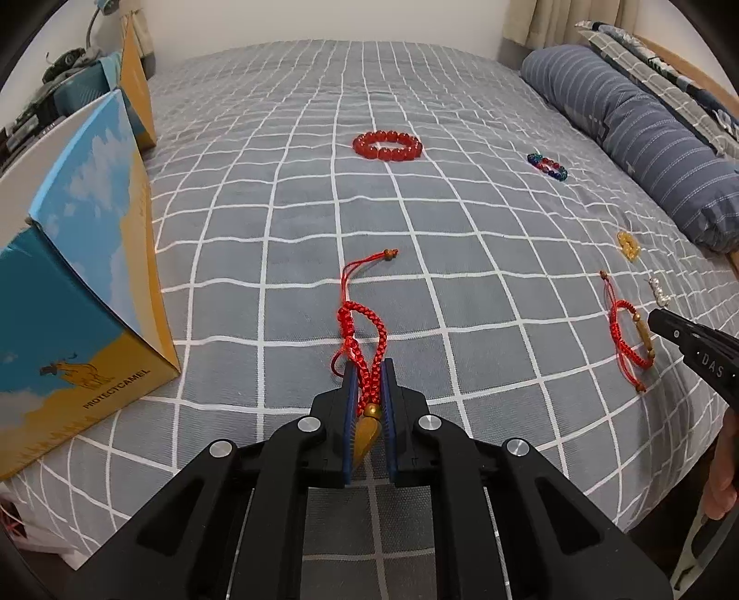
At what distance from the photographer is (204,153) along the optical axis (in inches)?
9.84

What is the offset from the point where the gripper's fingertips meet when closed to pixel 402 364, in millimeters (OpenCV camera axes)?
(18, -4, 9)

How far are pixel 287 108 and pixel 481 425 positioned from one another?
1.524 feet

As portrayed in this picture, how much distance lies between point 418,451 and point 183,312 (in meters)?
0.150

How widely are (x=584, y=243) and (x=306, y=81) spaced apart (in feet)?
2.000

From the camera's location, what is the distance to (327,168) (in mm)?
229

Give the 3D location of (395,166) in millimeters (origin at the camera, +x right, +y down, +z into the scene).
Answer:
(25, -125, 237)

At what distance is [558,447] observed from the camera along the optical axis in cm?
11.0

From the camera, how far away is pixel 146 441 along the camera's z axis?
10.0cm

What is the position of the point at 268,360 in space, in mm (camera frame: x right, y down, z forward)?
(-50, 29, 136)

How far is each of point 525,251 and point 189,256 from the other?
24.3cm

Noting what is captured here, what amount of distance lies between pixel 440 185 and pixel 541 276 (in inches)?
4.44

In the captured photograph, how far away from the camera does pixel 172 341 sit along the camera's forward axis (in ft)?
0.449

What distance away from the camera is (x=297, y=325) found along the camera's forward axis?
0.148m

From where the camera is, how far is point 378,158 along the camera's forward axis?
251 millimetres

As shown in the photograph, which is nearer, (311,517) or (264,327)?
(311,517)

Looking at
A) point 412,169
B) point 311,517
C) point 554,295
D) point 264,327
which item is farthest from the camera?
point 412,169

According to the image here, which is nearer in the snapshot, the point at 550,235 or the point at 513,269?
the point at 513,269

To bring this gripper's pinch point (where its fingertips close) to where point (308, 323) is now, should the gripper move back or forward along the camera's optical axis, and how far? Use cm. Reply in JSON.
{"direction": "forward", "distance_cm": 1.9}

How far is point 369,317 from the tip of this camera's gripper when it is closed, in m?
0.030

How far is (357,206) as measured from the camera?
0.200 meters

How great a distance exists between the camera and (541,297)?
6.55 inches

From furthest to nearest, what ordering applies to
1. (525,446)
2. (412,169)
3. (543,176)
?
(543,176) > (412,169) > (525,446)

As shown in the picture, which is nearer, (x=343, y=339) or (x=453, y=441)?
(x=453, y=441)

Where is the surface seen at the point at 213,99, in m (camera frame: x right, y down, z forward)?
(-0.336, -0.447, 0.431)

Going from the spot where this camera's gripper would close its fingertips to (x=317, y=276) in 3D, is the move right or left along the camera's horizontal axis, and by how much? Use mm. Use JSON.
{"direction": "left", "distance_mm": 29}

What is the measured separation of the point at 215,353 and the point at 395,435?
10.7cm
